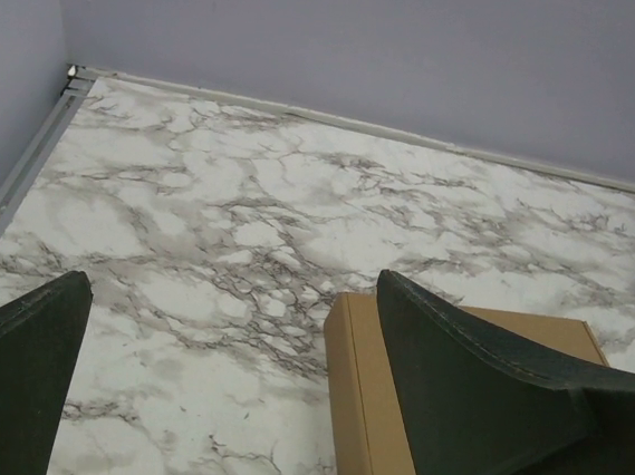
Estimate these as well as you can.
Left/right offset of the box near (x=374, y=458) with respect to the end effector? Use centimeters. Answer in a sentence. I need to move sideways to line up with the box near (x=374, y=458), and the move is 9.5 cm right.
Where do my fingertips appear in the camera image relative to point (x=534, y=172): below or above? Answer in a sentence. In the camera image, the fingertips are below point (x=534, y=172).
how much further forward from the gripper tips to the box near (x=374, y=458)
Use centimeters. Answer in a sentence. Along the gripper's pointing direction, the box near (x=374, y=458) lies ahead of the fingertips by 1.1 cm.
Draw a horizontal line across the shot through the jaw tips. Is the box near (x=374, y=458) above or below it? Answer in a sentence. The box near (x=374, y=458) appears below the jaw tips in the shot.
